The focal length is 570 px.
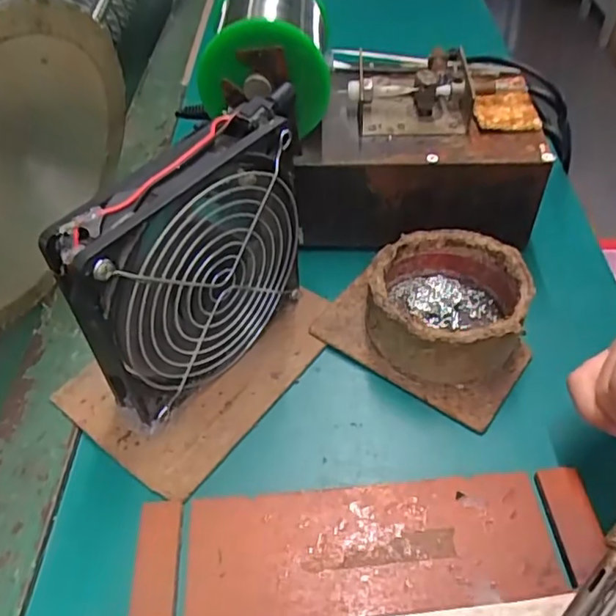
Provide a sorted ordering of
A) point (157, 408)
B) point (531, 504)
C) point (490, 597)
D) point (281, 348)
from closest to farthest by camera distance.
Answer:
point (490, 597), point (531, 504), point (157, 408), point (281, 348)

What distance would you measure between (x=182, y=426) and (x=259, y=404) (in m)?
0.041

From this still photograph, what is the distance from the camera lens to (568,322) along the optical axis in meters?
0.334

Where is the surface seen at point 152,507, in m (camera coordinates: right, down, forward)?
(-0.071, 0.091, 0.262)

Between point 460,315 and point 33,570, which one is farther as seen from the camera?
point 460,315

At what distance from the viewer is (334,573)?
240mm

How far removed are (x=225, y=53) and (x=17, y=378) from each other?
209 millimetres

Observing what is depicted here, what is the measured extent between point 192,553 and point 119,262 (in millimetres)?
129

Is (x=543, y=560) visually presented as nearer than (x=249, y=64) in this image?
Yes

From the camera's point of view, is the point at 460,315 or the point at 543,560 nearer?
the point at 543,560

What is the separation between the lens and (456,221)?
1.161 ft

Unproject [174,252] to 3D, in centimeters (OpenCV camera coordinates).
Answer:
(-5.5, -2.3, 23.5)

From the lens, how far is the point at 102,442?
0.950 feet

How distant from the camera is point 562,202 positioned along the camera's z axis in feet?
1.109

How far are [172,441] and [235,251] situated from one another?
0.101m

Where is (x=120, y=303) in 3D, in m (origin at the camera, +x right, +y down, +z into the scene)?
(-0.074, -0.002, 0.226)

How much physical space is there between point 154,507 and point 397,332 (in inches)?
5.59

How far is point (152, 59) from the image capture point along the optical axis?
0.558 metres

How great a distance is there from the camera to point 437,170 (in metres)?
0.327

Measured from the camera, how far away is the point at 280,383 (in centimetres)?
31.1

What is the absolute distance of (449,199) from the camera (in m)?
0.342

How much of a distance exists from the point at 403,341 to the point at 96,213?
0.512 ft

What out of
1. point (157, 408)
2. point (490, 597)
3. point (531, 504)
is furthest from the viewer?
point (157, 408)
